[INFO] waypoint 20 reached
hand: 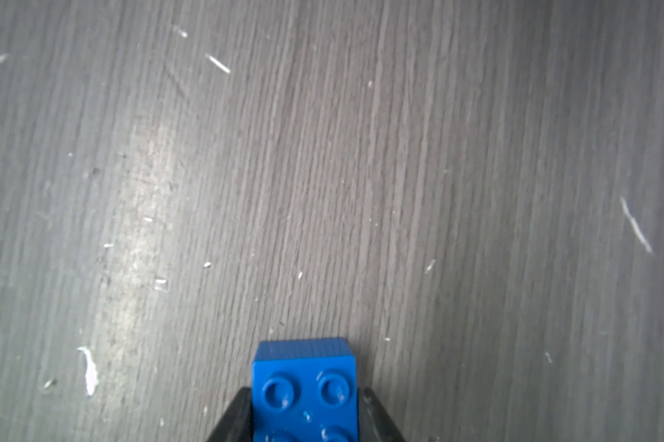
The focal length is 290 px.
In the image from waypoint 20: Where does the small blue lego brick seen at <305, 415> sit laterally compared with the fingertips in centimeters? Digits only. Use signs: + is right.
-0.3
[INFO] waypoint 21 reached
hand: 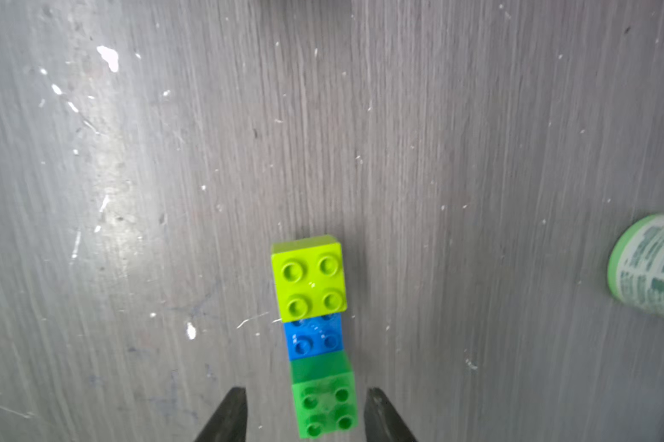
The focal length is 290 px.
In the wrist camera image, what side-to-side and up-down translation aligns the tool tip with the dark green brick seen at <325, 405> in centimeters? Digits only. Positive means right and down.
0.5, 4.7
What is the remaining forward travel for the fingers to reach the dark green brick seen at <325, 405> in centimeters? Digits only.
3.1
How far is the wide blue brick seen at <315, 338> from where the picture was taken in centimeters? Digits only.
15.3
